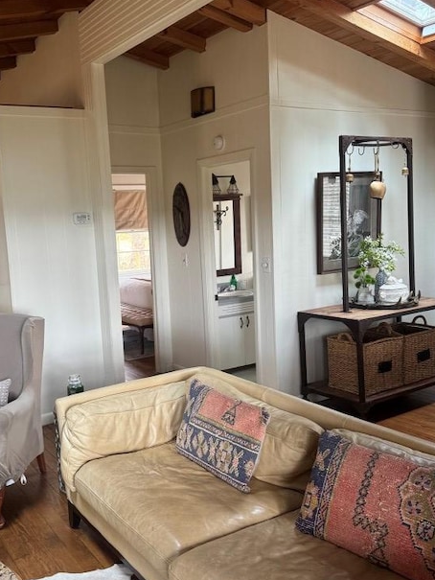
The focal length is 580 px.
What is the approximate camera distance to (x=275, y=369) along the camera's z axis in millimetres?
4515

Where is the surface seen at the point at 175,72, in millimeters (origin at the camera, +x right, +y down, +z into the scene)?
(-378, -1961, 5229)

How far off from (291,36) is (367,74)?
85 centimetres

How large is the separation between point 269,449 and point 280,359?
213cm

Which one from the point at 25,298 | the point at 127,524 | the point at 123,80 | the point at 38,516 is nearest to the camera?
the point at 127,524

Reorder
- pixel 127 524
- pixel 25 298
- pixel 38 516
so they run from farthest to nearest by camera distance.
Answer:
pixel 25 298 > pixel 38 516 > pixel 127 524

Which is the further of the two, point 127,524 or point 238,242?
point 238,242

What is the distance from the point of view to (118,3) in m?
3.72

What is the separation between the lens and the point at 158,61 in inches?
208

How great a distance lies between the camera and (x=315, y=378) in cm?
478

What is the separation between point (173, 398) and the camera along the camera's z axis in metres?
2.95

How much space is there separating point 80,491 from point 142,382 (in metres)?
0.62

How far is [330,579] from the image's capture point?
1773 millimetres

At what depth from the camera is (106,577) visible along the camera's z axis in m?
2.47

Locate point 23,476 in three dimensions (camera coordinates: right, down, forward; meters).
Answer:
(-1.09, 1.05, 3.21)

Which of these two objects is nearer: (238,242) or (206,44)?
(206,44)

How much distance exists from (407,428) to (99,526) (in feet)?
8.04

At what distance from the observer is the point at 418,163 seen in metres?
5.30

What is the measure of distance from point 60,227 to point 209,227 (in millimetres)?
1365

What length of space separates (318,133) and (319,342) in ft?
5.43

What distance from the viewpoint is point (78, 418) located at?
270 cm

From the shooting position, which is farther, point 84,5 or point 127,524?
point 84,5

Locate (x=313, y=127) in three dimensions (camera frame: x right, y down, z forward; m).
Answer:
(0.74, -1.25, 4.54)
